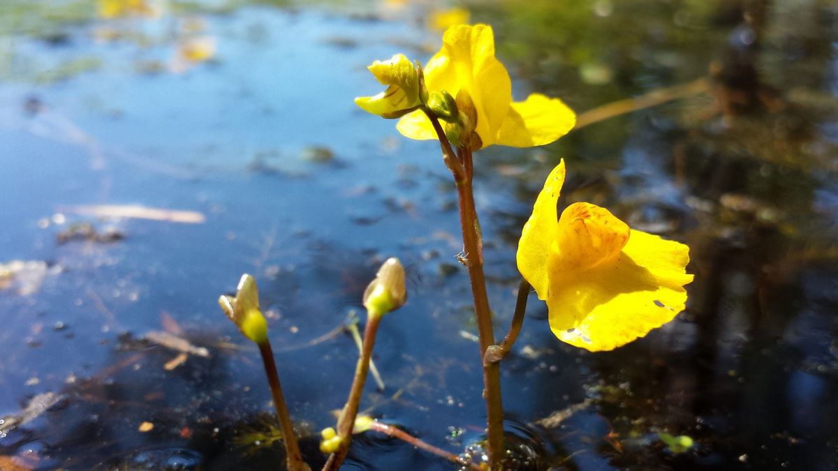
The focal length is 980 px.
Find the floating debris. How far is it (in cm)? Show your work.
Pixel: (139, 213)
Opposite edges: (65, 208), (204, 218)
Span in pixels = sqrt((204 - 65)**2 + (218 - 208)**2) = 139 px
True span ~ 2.9 cm
Distance from the camera = focal length * true span / span in pixels = 980 * 2.9 / 139 = 20.4 cm
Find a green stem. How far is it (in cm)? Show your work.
Pixel: (355, 394)
Opposite edges: (334, 469), (376, 313)
Span in pixels = sqrt((376 - 334)**2 + (469 - 313)**2) = 162 px
True span ~ 1.8 cm
Distance from the camera = focal length * true span / span in pixels = 980 * 1.8 / 162 = 10.9 cm
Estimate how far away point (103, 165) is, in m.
0.226
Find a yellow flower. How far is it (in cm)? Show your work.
Pixel: (599, 271)
Opposite edges: (527, 221), (670, 320)
Span in pixels = sqrt((670 - 527)**2 + (320 - 221)**2) = 174 px
True span ~ 2.1 cm
Distance from the camera = focal length * true span / span in pixels = 980 * 2.1 / 174 = 11.8 cm
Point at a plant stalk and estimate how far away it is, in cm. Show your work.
Pixel: (476, 287)
Opposite edges: (431, 111), (501, 467)
Span in pixels = sqrt((501 - 431)**2 + (467 - 111)**2) = 363 px
True span ~ 4.5 cm
Distance from the camera = focal length * true span / span in pixels = 980 * 4.5 / 363 = 12.1 cm
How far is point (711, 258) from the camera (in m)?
0.190
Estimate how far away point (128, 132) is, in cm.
24.5
